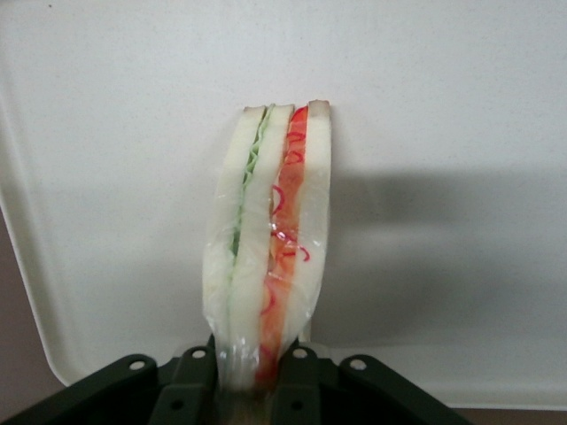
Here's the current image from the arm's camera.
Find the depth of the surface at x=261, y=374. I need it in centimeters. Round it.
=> ~12cm
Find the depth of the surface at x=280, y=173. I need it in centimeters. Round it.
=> ~15cm
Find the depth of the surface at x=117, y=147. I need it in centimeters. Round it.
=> ~20cm
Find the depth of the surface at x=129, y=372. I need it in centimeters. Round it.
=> ~10cm
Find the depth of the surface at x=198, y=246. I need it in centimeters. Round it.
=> ~22cm
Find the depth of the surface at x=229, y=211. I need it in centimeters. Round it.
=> ~15cm
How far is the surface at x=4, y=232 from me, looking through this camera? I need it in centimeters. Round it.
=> ~23cm
